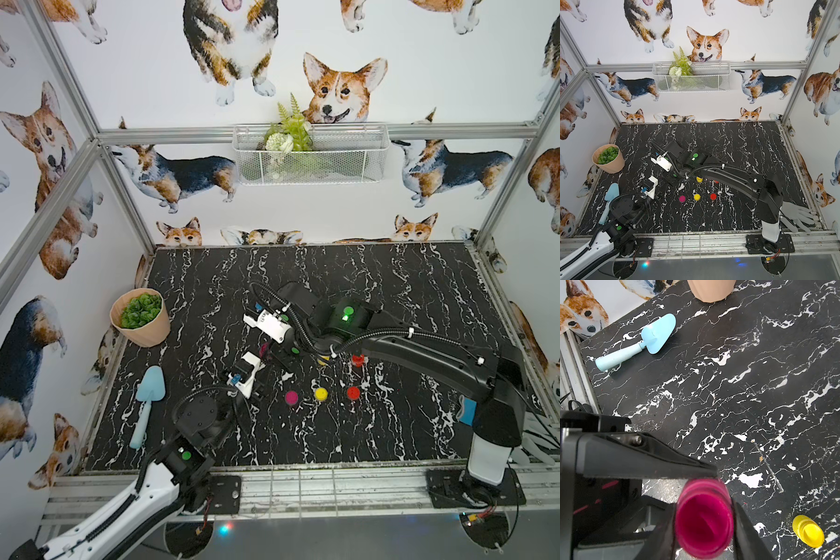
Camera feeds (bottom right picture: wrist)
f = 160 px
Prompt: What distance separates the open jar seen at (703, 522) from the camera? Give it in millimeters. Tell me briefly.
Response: From the viewpoint of this photo, the open jar seen at (703, 522) is 86 millimetres away.

